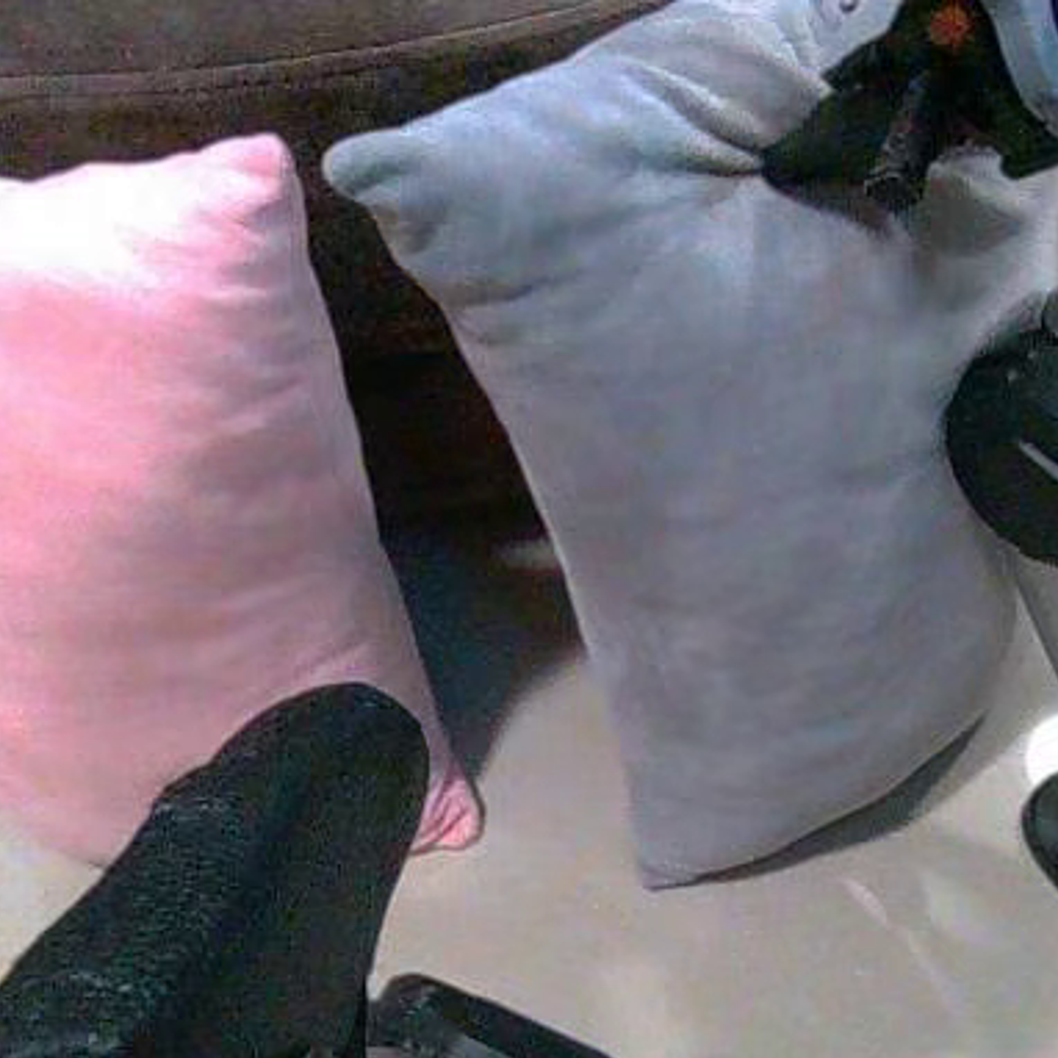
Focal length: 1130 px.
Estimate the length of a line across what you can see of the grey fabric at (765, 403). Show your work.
True size ≈ 20.9 cm
Endpoints: (541, 505), (1048, 275)
Apparent size = √((1048 − 541)² + (505 − 275)²) = 557 px
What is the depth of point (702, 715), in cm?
51.3
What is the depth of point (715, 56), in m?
0.334
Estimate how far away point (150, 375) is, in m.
0.380
